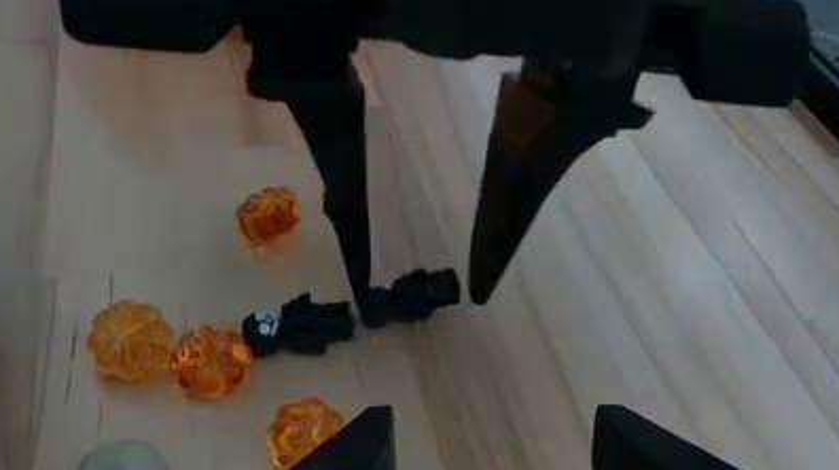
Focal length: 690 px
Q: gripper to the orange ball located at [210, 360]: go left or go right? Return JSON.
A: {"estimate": "left"}
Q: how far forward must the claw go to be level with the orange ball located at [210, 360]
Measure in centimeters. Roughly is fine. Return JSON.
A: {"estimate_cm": 9}
